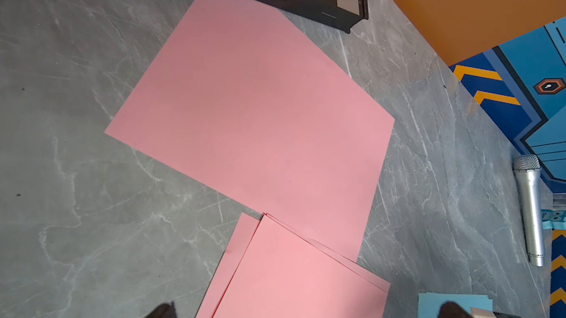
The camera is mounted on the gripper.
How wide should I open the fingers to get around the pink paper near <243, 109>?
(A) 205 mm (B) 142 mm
A

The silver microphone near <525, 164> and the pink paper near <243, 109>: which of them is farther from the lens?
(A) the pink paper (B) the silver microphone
B

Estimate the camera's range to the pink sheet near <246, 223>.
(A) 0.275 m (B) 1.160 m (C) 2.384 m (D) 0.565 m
A

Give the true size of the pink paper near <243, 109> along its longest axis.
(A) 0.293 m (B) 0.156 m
A

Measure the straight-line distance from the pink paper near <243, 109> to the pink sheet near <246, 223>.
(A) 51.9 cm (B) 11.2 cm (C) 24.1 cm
B

